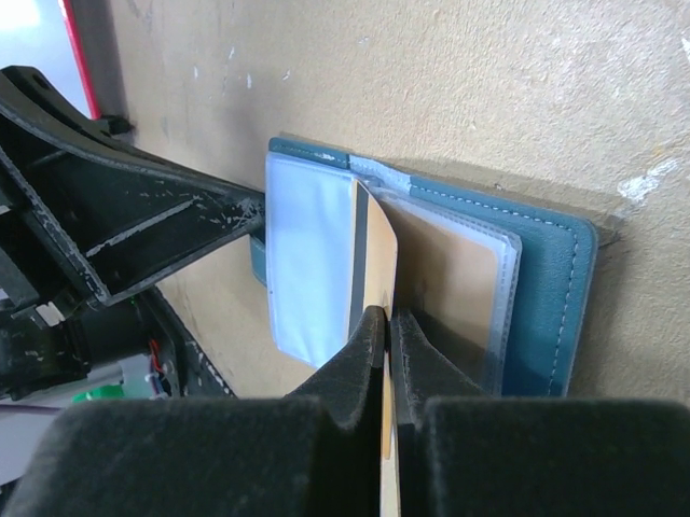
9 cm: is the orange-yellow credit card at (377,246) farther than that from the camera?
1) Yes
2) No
1) Yes
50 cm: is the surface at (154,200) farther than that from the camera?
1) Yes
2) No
2) No
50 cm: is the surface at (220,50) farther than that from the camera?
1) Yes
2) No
2) No
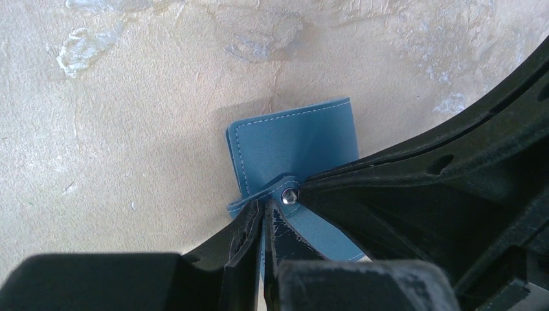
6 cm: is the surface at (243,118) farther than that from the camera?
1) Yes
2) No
1) Yes
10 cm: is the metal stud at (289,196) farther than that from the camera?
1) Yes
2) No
1) Yes
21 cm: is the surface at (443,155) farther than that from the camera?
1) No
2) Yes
1) No
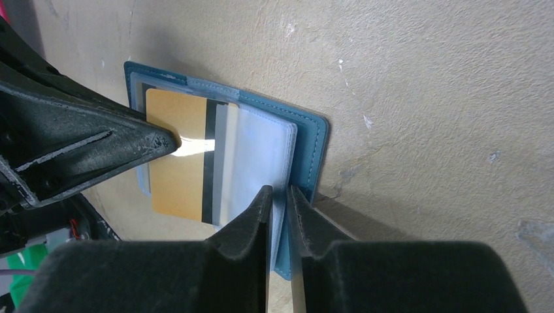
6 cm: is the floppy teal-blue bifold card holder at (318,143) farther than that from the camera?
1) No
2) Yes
2) Yes
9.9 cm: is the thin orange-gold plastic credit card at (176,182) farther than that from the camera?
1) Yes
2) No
1) Yes
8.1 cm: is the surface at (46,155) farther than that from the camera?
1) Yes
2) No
1) Yes
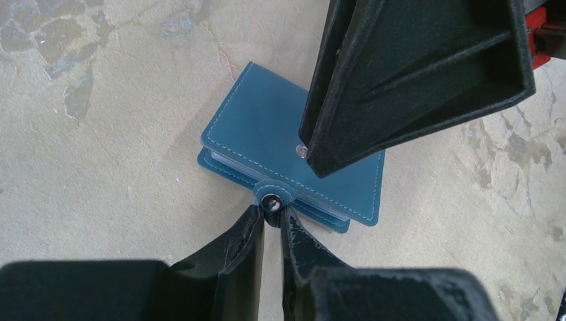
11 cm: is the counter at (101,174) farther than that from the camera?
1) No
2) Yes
2) Yes
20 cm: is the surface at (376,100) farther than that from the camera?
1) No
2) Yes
1) No
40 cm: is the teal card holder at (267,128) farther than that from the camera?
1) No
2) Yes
1) No
